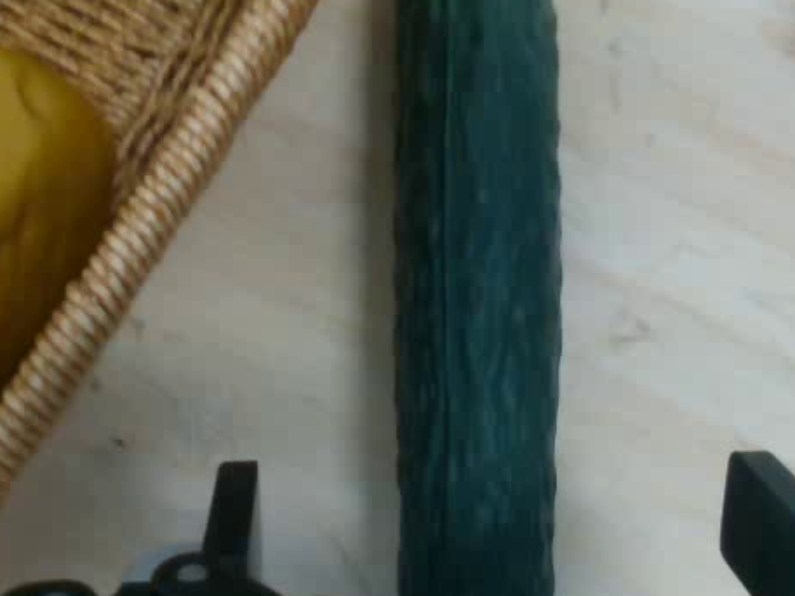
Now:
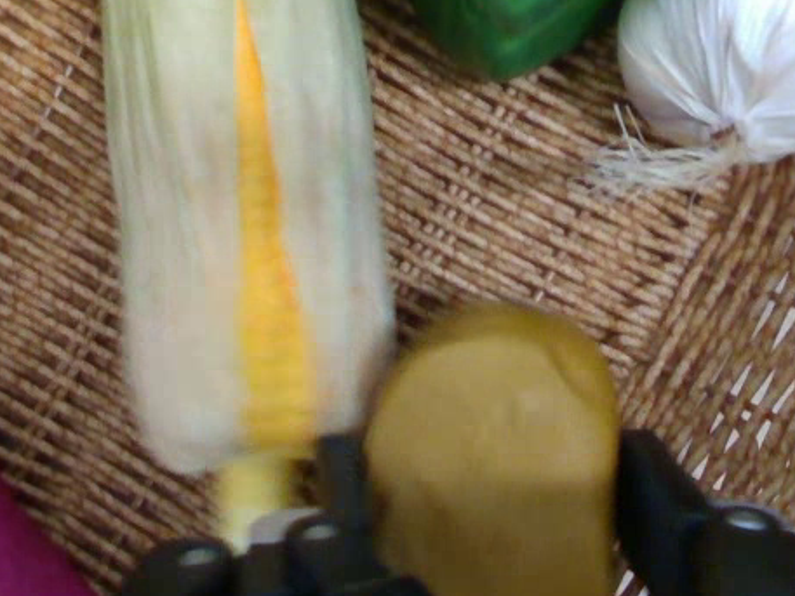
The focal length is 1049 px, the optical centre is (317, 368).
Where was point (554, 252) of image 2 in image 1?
[58, 50]
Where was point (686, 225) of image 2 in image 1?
[164, 30]
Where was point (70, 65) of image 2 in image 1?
out of view
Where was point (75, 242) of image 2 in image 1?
out of view
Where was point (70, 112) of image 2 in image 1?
out of view
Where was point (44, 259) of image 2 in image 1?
out of view
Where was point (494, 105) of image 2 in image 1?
out of view
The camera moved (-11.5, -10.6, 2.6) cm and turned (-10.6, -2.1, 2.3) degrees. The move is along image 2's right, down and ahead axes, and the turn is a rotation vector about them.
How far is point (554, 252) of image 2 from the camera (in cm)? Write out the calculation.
Same point in image 1: (58, 50)
Lens distortion: small
With the camera's turn undone = (58, 50) rotated by (10.6, 2.1, -2.3) degrees = (63, -162)
Disparity in x = 63 - 554 = -491 px
Pixels from centre = 63 - 317 = -254 px
Depth = (focal length × move right - pixels from centre × move ahead) / disparity = (1049 × (-11.5) - (-254) × 2.6) / (-491) = (-12063.5 - (-660.4)) / (-491) = -11403.1 / (-491) = 23.2 cm
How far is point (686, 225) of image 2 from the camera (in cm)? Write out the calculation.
Same point in image 1: (164, 30)
Lens distortion: small
With the camera's turn undone = (164, 30) rotated by (10.6, 2.1, -2.3) degrees = (174, -192)
Disparity in x = 174 - 686 = -512 px
Pixels from centre = 174 - 317 = -143 px
Depth = (focal length × move right - pixels from centre × move ahead) / disparity = (1049 × (-11.5) - (-143) × 2.6) / (-512) = (-12063.5 - (-371.8)) / (-512) = -11691.7 / (-512) = 22.8 cm
